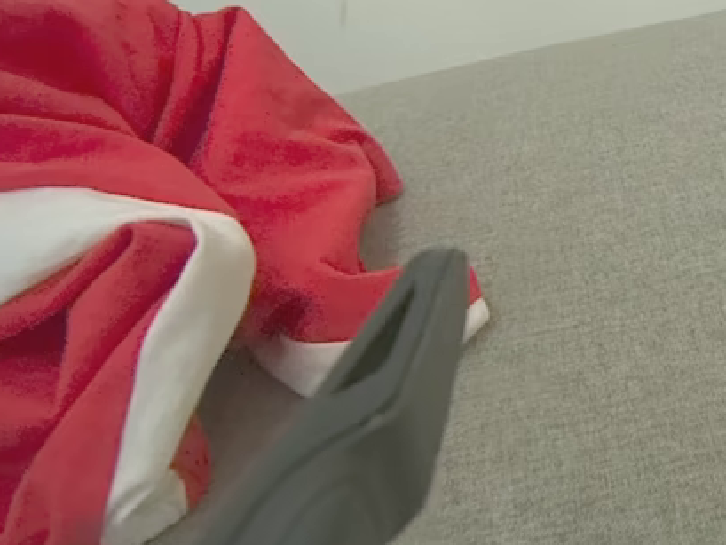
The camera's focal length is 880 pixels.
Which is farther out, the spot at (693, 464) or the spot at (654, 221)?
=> the spot at (654, 221)
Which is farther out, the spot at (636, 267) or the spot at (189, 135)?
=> the spot at (189, 135)
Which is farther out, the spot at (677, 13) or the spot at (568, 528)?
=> the spot at (677, 13)
